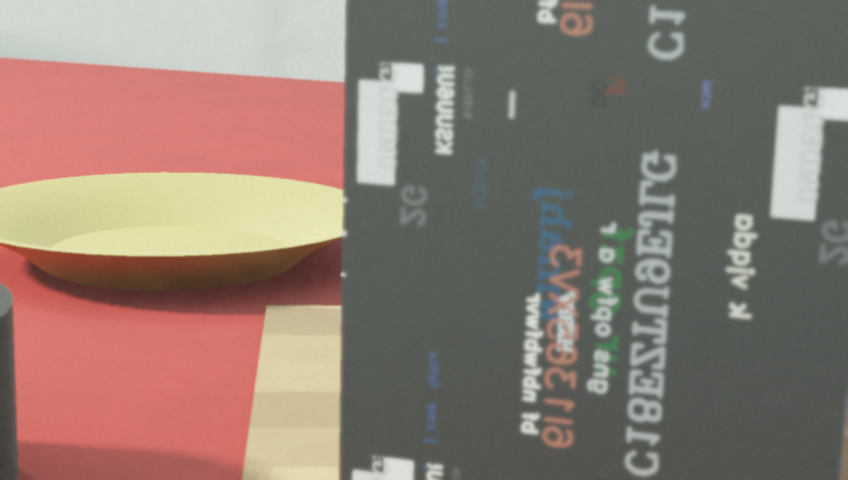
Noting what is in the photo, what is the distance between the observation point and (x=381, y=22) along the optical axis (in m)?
0.298

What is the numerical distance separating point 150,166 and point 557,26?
586 millimetres

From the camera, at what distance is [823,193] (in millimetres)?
278

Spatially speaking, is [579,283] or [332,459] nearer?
[579,283]

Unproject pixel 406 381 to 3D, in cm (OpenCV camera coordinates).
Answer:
(-0.3, 2.8, 31.1)

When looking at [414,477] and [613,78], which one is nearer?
[613,78]

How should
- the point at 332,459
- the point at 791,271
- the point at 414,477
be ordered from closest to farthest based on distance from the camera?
1. the point at 791,271
2. the point at 414,477
3. the point at 332,459

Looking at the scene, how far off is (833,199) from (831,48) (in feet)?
0.088

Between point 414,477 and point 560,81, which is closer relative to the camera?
point 560,81

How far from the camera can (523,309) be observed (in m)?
0.300

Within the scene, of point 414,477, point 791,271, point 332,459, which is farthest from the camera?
point 332,459

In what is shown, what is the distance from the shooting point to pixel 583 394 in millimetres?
299

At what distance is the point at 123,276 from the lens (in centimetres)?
57.1

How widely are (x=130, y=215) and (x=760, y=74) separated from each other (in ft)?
1.453

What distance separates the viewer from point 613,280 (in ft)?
0.962

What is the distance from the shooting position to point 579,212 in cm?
29.3

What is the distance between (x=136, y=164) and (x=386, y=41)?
574mm

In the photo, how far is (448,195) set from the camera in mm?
300

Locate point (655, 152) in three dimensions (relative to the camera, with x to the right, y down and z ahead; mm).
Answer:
(43, -16, 286)

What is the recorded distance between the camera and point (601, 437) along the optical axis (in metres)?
0.300

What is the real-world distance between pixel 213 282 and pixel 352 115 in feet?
0.951

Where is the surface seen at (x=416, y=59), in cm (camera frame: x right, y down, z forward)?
(-0.1, -3.4, 29.7)

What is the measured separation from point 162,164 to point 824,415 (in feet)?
2.011
